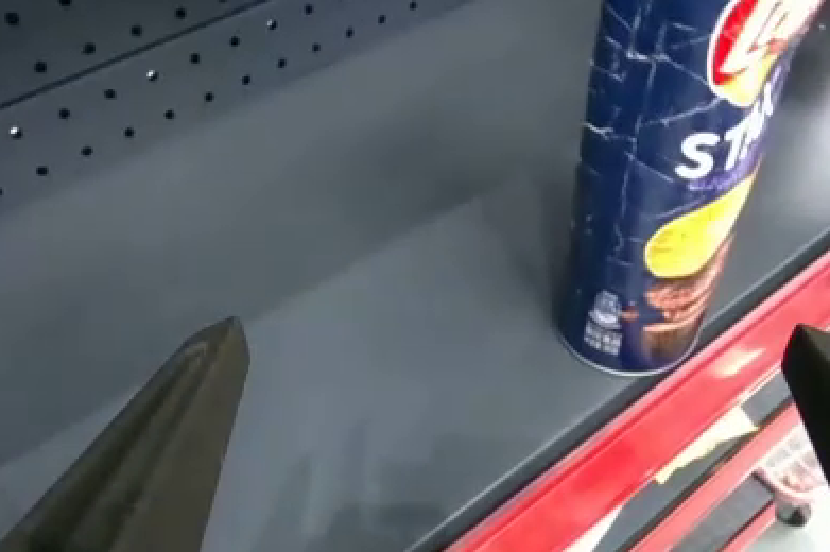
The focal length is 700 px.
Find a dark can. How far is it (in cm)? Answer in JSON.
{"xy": [697, 39], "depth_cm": 18.3}
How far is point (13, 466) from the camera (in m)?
0.28
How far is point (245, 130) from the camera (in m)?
0.40
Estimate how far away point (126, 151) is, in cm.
38.9
